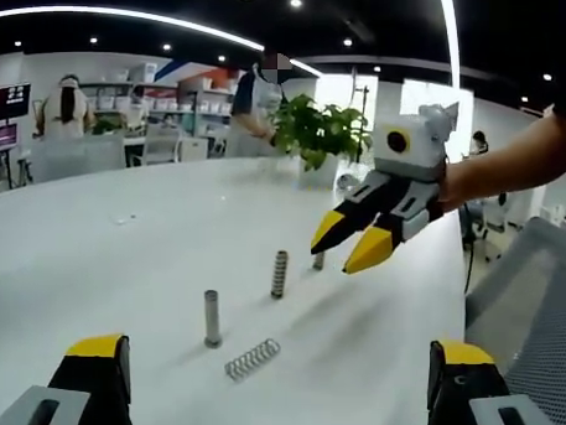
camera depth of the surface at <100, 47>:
298 cm.
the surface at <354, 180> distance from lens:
96 cm.
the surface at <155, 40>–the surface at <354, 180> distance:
484 cm.
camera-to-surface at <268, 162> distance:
106 cm.
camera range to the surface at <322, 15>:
324 cm.
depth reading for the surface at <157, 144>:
261 cm.
